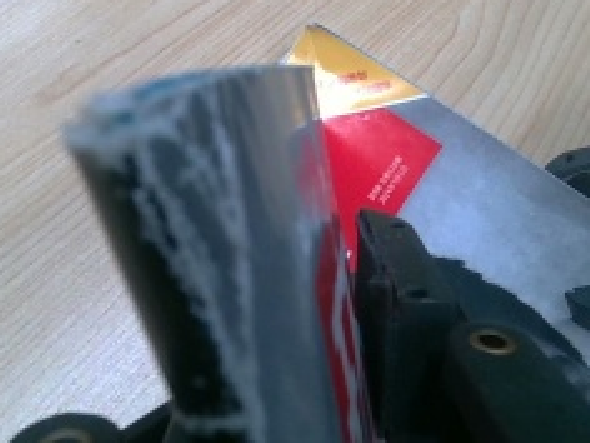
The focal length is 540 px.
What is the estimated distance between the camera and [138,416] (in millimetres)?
145

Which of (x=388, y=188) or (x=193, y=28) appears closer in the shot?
(x=388, y=188)

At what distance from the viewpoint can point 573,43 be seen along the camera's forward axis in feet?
0.82

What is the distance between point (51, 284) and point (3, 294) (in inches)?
0.51

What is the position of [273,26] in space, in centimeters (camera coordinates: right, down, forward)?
(-0.9, -7.8, 21.8)

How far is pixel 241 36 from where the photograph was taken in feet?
0.70

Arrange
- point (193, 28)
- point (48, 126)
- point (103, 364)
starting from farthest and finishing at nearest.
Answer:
point (193, 28), point (48, 126), point (103, 364)

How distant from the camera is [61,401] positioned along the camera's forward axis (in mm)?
143

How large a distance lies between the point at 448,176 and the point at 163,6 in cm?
12.7

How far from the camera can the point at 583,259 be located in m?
0.19

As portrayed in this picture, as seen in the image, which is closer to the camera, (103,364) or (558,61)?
(103,364)

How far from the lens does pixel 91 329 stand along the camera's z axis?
15.3 centimetres

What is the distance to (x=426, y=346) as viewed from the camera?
0.250 ft

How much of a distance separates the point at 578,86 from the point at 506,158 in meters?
0.08

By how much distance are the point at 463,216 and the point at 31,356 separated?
0.14m

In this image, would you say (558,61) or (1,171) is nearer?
(1,171)

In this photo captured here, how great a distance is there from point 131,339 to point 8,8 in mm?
134

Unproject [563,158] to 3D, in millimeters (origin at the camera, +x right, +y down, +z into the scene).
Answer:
(92, -21, 188)

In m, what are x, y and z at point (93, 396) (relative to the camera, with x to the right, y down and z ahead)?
(-0.055, 0.048, 0.145)

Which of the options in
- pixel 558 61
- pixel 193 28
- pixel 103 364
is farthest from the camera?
pixel 558 61

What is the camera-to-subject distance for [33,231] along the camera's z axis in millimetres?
162

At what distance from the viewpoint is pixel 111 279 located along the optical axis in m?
0.16

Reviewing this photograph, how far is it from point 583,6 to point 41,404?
0.28 m
